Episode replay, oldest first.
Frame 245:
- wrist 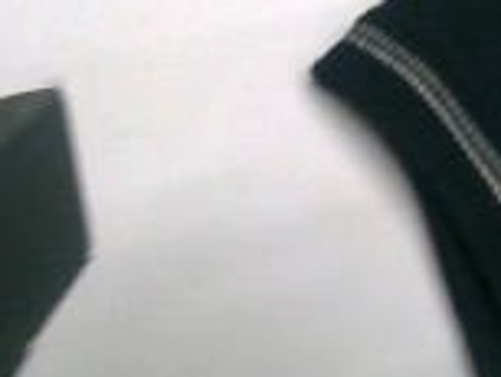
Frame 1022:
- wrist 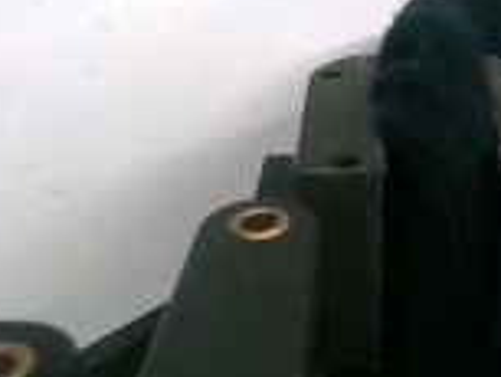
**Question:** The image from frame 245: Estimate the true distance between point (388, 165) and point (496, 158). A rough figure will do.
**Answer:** 3 centimetres

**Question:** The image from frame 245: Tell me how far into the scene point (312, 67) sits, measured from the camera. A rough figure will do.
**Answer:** 20 centimetres

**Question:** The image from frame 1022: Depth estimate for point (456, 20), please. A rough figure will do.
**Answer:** 11 centimetres

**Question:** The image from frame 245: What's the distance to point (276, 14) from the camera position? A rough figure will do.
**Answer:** 21 centimetres

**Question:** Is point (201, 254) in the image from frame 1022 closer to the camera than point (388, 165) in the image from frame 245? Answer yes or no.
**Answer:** Yes

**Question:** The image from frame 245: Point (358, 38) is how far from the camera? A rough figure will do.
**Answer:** 21 centimetres

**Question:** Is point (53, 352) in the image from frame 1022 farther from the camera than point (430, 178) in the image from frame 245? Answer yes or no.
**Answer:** No

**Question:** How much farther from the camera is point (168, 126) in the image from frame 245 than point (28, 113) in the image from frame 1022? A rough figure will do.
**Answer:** 6 centimetres

